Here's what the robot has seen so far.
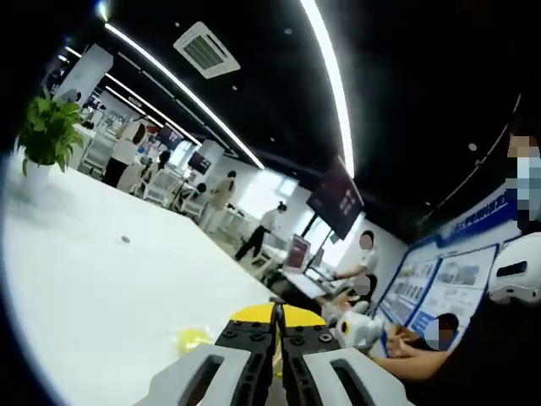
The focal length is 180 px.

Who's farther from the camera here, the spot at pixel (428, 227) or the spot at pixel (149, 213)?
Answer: spot at pixel (428, 227)
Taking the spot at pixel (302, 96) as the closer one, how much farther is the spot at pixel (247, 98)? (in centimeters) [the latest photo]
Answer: 56
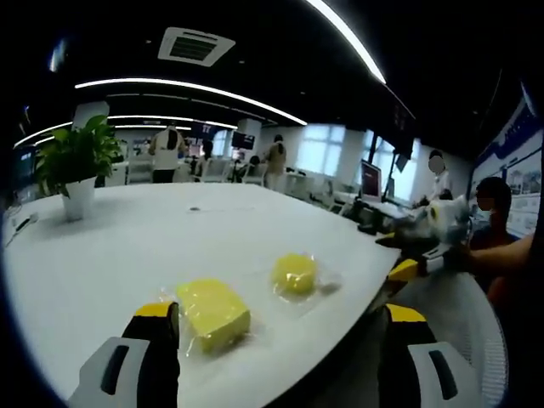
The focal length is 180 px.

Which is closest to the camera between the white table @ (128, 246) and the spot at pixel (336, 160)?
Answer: white table @ (128, 246)
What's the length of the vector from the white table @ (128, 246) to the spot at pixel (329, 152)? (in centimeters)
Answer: 531
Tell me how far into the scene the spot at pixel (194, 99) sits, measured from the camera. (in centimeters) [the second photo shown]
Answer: 368
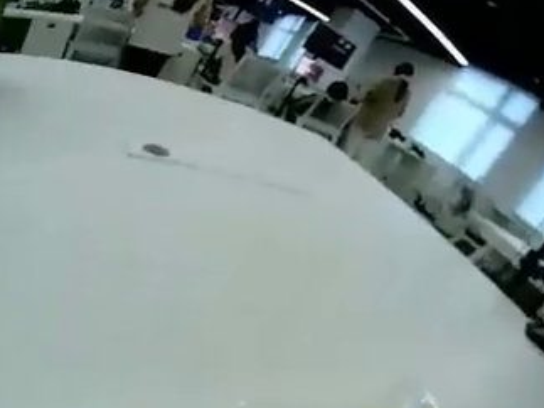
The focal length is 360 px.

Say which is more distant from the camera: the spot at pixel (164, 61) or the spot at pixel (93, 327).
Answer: spot at pixel (164, 61)
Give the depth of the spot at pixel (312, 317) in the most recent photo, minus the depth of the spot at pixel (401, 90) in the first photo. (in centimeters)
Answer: -90
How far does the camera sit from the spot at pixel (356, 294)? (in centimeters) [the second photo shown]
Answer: 31
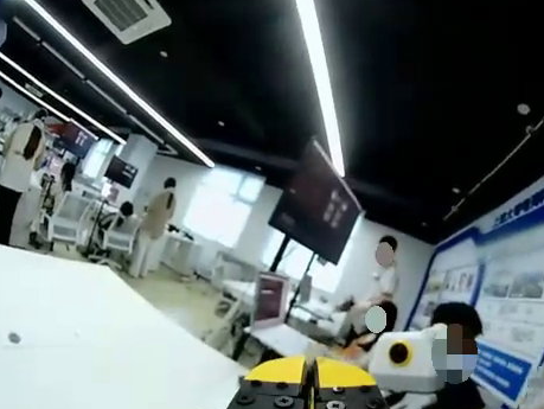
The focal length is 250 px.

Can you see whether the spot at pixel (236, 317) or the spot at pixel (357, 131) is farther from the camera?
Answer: spot at pixel (357, 131)
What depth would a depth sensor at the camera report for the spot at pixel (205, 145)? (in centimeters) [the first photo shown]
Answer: 555
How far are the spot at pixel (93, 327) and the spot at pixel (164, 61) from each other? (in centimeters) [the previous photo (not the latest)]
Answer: 267
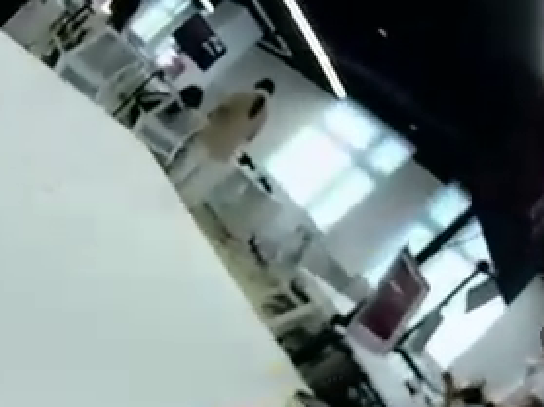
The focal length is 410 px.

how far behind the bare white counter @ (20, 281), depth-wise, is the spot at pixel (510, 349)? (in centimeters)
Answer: 332
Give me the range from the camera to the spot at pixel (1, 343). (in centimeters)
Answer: 25
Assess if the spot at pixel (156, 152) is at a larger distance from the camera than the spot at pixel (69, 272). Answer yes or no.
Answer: Yes
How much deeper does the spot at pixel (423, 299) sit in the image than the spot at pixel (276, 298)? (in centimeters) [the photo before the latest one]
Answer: 211
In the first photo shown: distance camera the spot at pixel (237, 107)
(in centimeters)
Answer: 324
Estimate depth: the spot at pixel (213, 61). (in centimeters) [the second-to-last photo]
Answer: 258
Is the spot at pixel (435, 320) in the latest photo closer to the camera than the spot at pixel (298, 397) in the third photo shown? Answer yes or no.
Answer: No
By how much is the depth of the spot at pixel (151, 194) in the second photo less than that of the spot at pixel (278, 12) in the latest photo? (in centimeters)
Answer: 461
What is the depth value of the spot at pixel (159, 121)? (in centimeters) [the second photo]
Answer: 447
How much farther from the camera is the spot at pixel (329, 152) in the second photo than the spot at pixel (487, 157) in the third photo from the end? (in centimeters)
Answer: 63
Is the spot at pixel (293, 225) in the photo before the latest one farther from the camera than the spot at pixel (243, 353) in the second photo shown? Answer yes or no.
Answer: Yes
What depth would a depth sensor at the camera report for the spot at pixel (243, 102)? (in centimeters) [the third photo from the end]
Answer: 268
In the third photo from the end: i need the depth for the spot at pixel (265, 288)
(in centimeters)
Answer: 29
